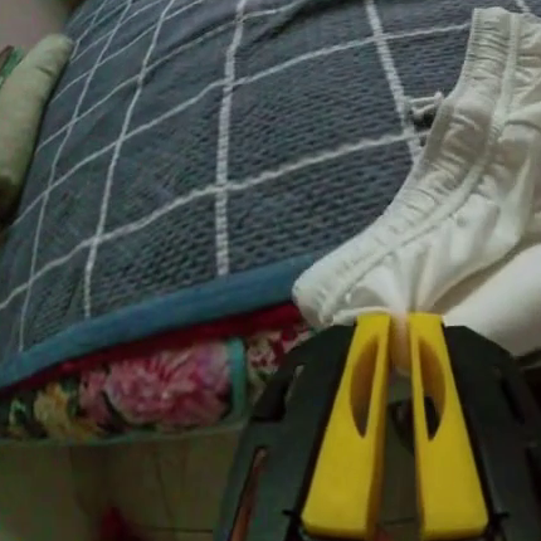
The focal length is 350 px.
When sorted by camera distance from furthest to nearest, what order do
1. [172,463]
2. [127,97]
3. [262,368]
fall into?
[172,463] → [127,97] → [262,368]

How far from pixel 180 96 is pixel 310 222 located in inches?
11.71

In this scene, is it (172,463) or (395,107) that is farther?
(172,463)

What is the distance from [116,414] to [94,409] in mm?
35

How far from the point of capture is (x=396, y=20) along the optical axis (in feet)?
1.164

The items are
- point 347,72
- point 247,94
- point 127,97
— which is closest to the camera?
point 347,72

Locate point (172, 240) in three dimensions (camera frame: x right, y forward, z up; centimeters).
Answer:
(-9.6, 35.2, 2.9)

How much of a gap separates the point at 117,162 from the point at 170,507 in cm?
89.7

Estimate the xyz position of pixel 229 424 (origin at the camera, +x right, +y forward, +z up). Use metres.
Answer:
(-0.044, 0.313, -0.138)

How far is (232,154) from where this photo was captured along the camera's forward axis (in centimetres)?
36.8

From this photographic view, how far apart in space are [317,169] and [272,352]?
0.164 meters

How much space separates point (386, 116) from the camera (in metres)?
0.304

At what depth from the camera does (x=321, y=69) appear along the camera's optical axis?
0.362 m

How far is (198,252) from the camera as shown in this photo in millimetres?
332

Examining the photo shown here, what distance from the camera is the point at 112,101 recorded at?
1.870ft

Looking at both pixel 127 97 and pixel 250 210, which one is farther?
pixel 127 97

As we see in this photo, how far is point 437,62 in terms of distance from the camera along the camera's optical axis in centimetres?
31.5

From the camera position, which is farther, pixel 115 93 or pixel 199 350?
pixel 115 93

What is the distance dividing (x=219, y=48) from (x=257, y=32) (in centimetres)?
5.7

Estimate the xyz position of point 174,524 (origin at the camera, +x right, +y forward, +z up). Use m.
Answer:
(-0.332, 0.860, -0.687)

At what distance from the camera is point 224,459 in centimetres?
85.3

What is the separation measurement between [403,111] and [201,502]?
3.237ft

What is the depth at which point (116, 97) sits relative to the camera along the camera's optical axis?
0.569 metres
